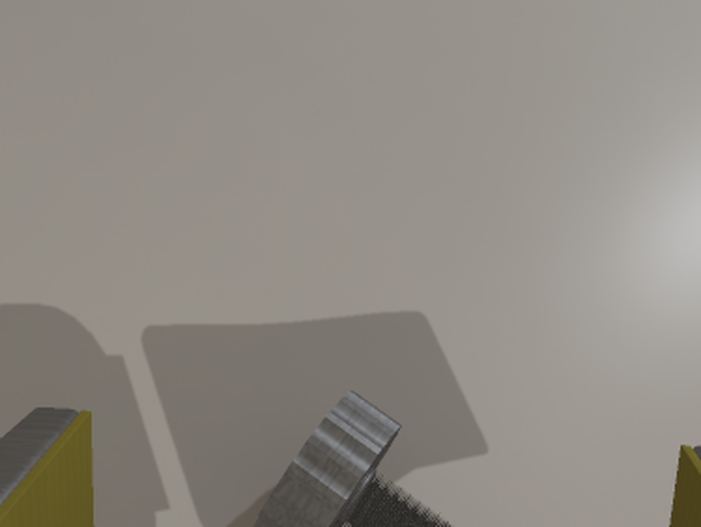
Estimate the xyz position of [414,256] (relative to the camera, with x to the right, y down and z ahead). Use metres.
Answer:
(0.014, -0.002, 0.199)

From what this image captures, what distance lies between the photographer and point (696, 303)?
0.673 feet

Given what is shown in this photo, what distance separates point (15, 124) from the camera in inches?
7.86

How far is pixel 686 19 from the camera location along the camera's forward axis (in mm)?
263

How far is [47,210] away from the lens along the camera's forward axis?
0.189 m

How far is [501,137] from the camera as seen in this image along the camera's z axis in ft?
0.732

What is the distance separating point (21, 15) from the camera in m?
0.217

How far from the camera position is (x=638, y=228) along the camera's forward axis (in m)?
0.215

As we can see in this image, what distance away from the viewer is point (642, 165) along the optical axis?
8.91 inches

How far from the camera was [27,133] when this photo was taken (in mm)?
199
